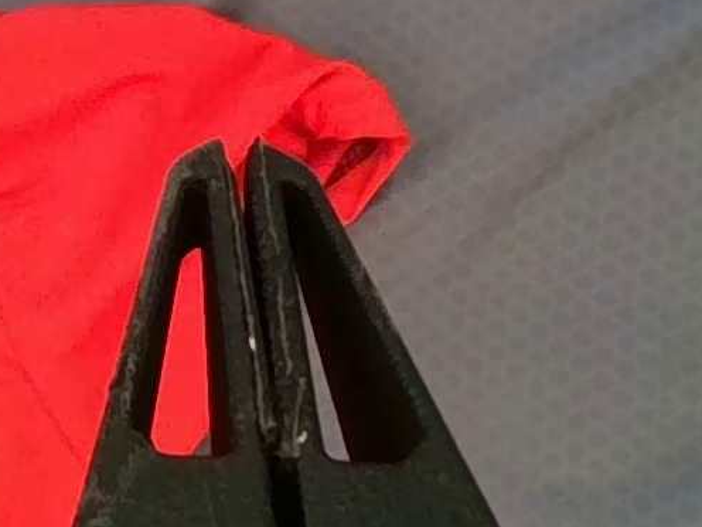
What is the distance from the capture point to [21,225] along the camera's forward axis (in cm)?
31.3

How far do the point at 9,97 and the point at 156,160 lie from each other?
0.058 m

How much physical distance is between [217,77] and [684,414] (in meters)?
0.184

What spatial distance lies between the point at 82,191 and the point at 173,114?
4.2 cm

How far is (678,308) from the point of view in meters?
0.314

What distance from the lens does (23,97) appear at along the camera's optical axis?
30.7 centimetres

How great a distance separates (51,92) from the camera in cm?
30.8

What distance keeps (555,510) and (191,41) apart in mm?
195

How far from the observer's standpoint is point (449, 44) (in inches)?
12.49

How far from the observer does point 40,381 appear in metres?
0.308

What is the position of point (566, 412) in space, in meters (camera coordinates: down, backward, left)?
(0.047, -0.316, -0.066)

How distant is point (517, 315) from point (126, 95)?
0.151 m

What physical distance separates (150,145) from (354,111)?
71mm

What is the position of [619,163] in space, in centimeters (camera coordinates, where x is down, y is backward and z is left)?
(-3.3, -31.4, -8.4)

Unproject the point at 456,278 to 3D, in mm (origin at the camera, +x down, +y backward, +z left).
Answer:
(4, -318, -33)

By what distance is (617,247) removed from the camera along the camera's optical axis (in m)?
0.315

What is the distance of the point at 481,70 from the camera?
316mm

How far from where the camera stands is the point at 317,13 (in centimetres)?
31.9
